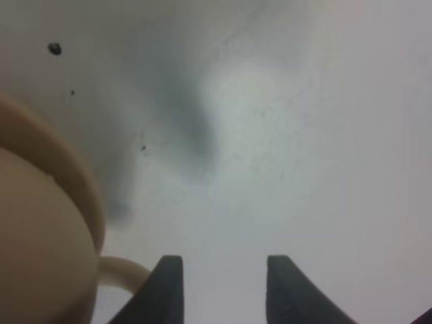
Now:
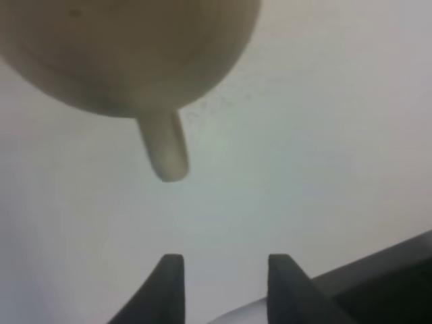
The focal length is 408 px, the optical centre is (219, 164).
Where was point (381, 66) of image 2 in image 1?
[331, 166]
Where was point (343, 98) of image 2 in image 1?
[305, 211]
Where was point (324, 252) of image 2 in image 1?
out of view
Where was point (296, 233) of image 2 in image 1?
out of view
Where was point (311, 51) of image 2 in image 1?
[241, 194]
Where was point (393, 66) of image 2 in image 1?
[347, 159]
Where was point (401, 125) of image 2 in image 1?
[390, 202]
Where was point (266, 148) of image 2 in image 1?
[247, 282]
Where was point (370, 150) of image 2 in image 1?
[367, 237]
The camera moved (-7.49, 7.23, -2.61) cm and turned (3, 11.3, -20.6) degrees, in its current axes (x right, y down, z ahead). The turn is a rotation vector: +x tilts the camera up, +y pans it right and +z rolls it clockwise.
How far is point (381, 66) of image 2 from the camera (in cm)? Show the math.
Same point in image 1: (331, 166)
Lens distortion: small
Without the rotation = (331, 166) rotated by (-3, -11.3, 20.6) degrees = (238, 211)
Disparity in y = 211 - 66 = 145 px
Pixels from centre = 211 - 164 = 47 px
Depth = (focal length * move down - pixels from centre * move ahead) / disparity = (408 * 7.23 - 47 * (-2.61)) / 145 = (2949.84 - (-122.67)) / 145 = 3072.51 / 145 = 21.2 cm
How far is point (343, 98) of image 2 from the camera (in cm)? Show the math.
Same point in image 1: (305, 211)
Lens distortion: small
Without the rotation = (305, 211) rotated by (-3, -11.3, 20.6) degrees = (200, 244)
Disparity in y = 244 - 98 = 146 px
Pixels from centre = 244 - 164 = 80 px
Depth = (focal length * move down - pixels from centre * move ahead) / disparity = (408 * 7.23 - 80 * (-2.61)) / 146 = (2949.84 - (-208.8)) / 146 = 3158.64 / 146 = 21.6 cm
